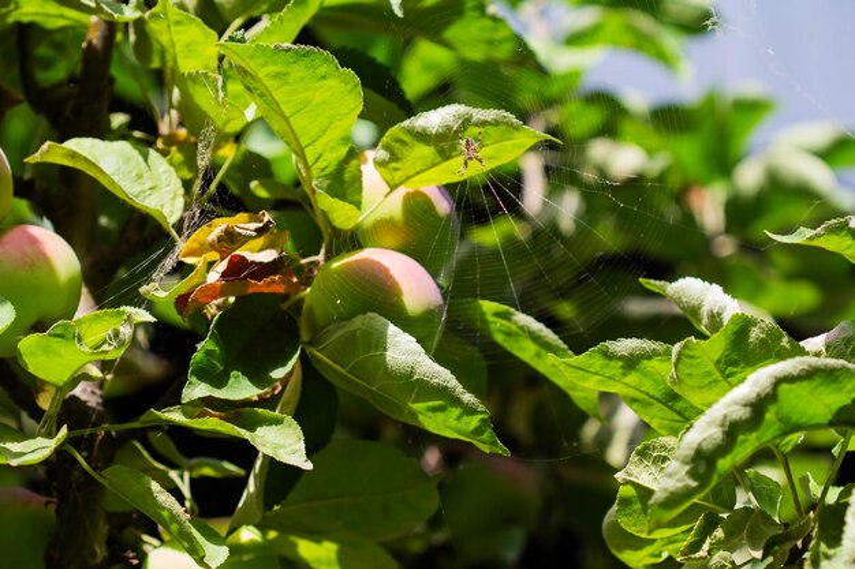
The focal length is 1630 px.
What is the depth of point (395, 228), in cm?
67.2
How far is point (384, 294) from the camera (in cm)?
63.2
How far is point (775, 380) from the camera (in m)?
0.520
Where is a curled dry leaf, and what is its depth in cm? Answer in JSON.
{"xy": [242, 280], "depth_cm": 61.0}
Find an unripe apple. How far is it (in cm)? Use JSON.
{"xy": [374, 294], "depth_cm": 62.9}
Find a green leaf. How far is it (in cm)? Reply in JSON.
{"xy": [400, 380], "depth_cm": 59.4}
